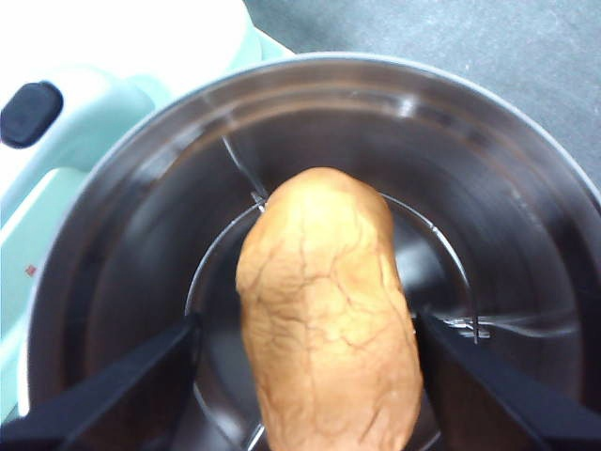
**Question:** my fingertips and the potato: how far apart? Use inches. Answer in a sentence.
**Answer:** I estimate 1.1 inches.

